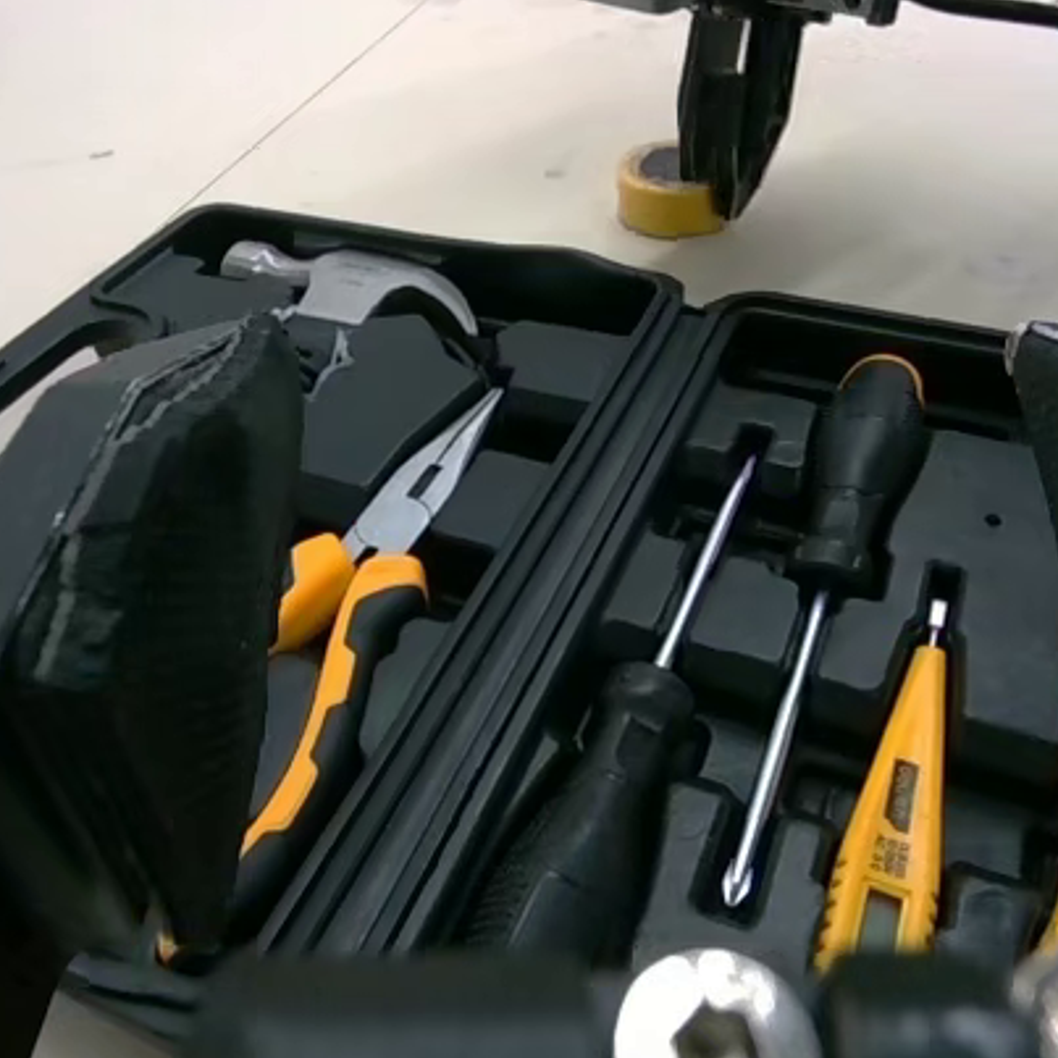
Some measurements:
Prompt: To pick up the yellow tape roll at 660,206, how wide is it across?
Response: 35 millimetres

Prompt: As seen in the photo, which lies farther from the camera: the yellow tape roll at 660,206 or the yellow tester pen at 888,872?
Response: The yellow tape roll

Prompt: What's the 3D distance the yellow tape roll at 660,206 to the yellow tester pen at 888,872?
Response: 258 millimetres

